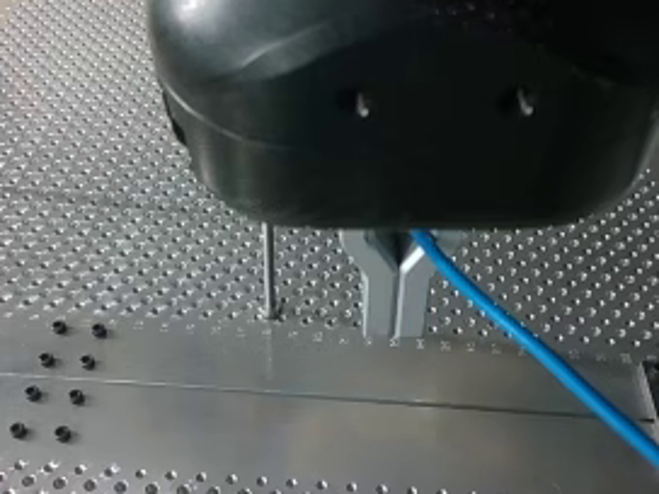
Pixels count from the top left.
<question>How far away from the viewer does the point at (359, 405) sit?</question>
<answer>52.8 centimeters</answer>
<question>Let me know the depth of the point at (631, 347).</question>
<answer>57.4 centimeters</answer>
<question>What is the distance between the camera and the point at (321, 456)?</question>
<answer>49.8 centimeters</answer>
<question>Camera-to-point at (461, 422) range?</question>
<answer>52.1 centimeters</answer>
